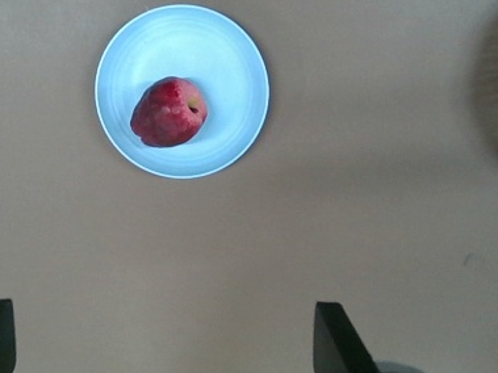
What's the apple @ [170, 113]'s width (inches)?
roughly 3.3 inches
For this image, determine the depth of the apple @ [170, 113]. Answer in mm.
544 millimetres or so.
